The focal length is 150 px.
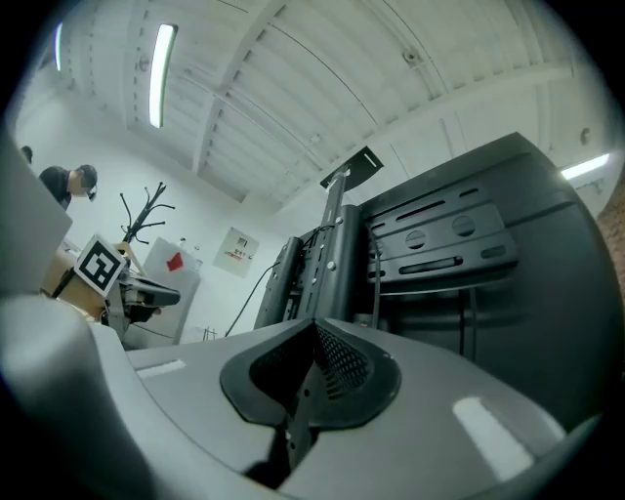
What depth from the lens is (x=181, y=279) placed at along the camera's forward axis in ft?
3.650

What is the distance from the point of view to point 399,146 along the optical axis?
1.220 m

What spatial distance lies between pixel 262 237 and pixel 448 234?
228.2 cm

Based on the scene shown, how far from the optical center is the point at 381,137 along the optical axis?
3.538 ft

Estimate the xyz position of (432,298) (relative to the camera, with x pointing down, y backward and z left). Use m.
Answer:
(0.081, -0.195, -0.192)

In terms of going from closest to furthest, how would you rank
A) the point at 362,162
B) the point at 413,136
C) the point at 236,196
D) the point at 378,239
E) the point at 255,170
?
the point at 378,239 → the point at 362,162 → the point at 413,136 → the point at 255,170 → the point at 236,196

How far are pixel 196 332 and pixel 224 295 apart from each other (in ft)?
1.857

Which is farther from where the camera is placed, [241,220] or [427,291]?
[241,220]

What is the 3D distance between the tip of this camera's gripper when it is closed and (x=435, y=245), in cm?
17.7

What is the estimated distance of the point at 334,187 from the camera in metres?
0.459

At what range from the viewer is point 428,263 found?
6.09 inches

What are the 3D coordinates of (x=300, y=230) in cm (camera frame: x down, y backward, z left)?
(-34.1, -283.7, 26.7)

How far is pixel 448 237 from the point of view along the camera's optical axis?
14.4 centimetres

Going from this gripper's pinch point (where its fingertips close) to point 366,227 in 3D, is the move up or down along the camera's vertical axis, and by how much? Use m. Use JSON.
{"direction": "up", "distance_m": 0.094}

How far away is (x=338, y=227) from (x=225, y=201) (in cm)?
242.3

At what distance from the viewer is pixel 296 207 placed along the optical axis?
227.9cm

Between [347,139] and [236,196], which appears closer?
[347,139]

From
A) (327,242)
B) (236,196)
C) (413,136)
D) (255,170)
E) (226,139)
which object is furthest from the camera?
(236,196)

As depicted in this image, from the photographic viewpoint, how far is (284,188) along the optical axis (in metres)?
2.138

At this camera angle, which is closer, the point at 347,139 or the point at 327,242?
the point at 327,242

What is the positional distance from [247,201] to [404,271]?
8.012 feet

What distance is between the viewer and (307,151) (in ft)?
5.037

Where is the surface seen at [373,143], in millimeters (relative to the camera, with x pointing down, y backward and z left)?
(-983, -1146, -554)

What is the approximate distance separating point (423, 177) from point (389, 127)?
1228 millimetres

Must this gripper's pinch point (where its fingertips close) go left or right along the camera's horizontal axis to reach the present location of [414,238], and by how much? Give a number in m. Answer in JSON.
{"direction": "right", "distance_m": 0.149}

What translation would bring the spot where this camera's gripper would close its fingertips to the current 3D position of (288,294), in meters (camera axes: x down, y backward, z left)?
(0.067, -0.265, 0.059)

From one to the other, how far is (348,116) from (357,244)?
1.536 meters
